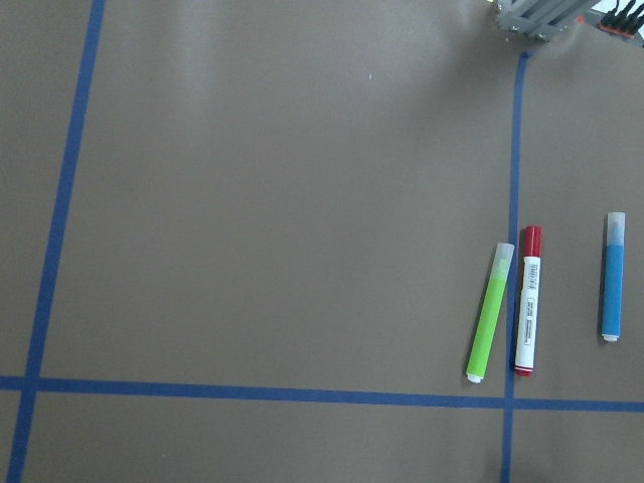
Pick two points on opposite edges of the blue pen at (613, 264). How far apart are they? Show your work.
Actual size ≈ 13.3 cm
Edges: (610, 341), (616, 213)
Apparent size = √((616 − 610)² + (341 − 213)²) = 128 px
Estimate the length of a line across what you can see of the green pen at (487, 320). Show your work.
Actual size ≈ 13.3 cm
Edges: (473, 381), (507, 243)
Apparent size = √((507 − 473)² + (381 − 243)²) = 142 px
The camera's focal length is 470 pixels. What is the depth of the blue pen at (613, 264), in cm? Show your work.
Distance from the camera = focal length × actual size / apparent size = 470 × 13.3 / 128 = 48.8 cm
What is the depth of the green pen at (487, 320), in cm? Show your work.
Distance from the camera = focal length × actual size / apparent size = 470 × 13.3 / 142 = 44.0 cm
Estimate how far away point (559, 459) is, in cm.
44.7
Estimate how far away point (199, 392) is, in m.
0.368
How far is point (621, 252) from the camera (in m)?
0.478
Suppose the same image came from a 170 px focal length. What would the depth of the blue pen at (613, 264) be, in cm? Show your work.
Distance from the camera = focal length × actual size / apparent size = 170 × 13.3 / 128 = 17.7 cm
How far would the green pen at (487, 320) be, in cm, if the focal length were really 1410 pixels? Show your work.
Distance from the camera = focal length × actual size / apparent size = 1410 × 13.3 / 142 = 132.1 cm
